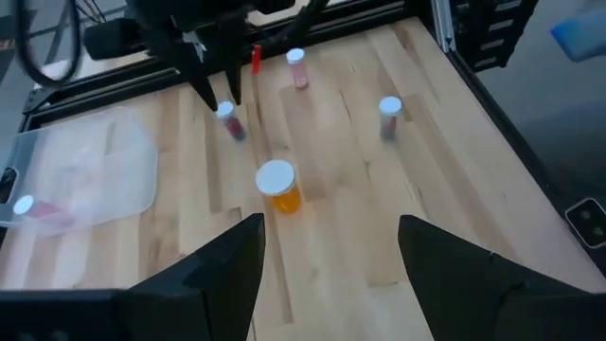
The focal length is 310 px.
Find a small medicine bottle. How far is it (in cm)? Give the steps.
Position in the image: (276, 185)
Opposite edges: (261, 191), (295, 183)
Size in pixels = √((295 − 261)² + (191 − 183)²) = 35 px
Actual size ≈ 3.9 cm
Distance = focal length × actual size / size in pixels = 310 × 3.9 / 35 = 34.5 cm
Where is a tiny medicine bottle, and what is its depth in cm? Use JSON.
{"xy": [225, 112], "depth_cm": 42.1}
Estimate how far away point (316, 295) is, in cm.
34.1
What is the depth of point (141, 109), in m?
0.536
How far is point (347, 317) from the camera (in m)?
0.324
